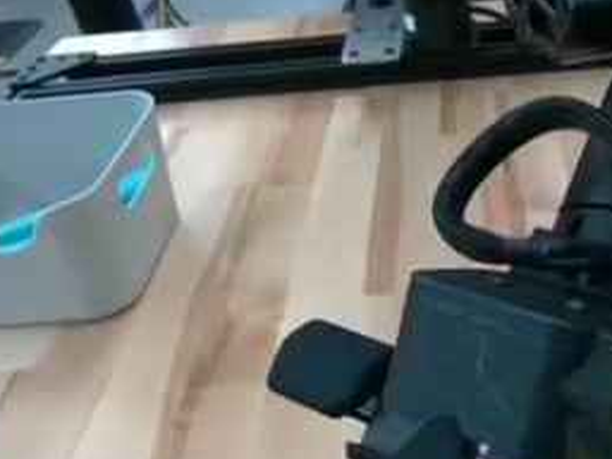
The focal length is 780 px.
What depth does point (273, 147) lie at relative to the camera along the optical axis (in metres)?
0.613

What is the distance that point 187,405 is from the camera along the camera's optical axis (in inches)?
15.79

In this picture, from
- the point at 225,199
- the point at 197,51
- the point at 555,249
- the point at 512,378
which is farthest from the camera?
the point at 197,51

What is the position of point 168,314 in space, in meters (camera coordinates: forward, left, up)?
(0.467, 0.077, -0.050)

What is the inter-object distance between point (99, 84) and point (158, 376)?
0.375 meters

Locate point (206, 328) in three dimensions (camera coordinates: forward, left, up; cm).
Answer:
(44.9, 5.4, -5.7)

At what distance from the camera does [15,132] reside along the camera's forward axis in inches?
22.11

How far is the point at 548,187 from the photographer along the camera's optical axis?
1.649 ft

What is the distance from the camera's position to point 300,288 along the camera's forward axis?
0.462m

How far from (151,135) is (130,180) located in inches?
1.82

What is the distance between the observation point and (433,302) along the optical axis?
0.171m

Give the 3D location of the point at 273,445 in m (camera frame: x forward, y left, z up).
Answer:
(0.367, 0.015, -0.103)

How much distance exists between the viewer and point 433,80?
0.662 meters

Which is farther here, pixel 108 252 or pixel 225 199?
pixel 225 199

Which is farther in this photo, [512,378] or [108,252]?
[108,252]

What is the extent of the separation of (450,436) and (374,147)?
501mm

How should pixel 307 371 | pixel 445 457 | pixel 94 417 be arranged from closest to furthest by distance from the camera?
pixel 445 457 → pixel 307 371 → pixel 94 417

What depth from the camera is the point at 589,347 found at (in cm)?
15.0

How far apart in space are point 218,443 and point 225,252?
15.8 centimetres

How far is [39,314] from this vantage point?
0.473 m

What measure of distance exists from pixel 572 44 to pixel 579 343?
10.0 cm

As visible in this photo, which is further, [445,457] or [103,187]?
[103,187]

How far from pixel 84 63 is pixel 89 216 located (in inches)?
14.34
